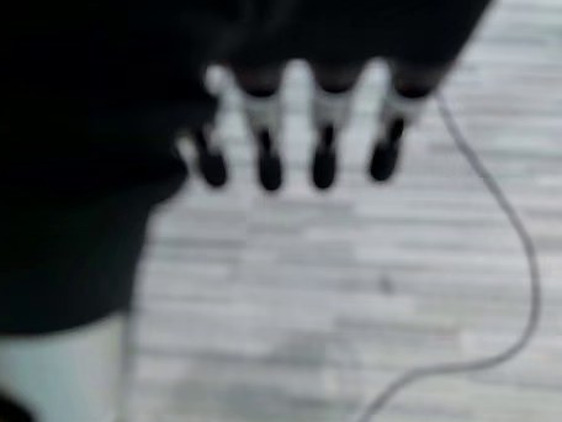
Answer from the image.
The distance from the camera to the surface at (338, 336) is 24.7 inches.
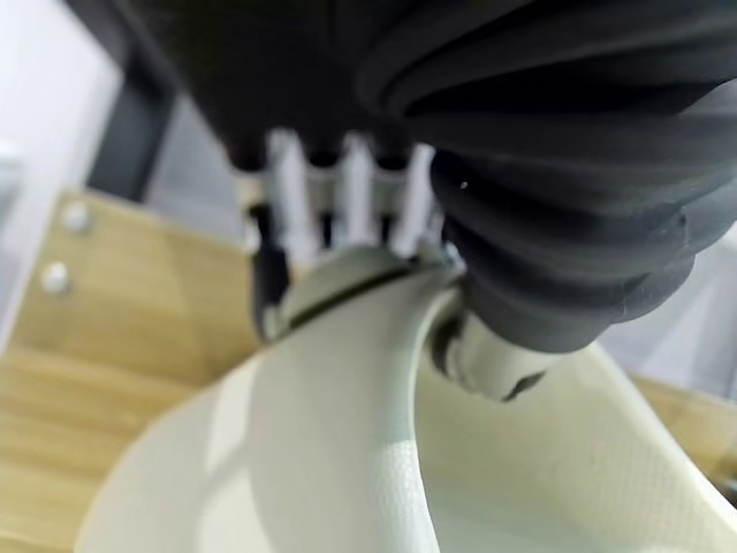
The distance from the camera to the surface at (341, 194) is 5.2 inches.
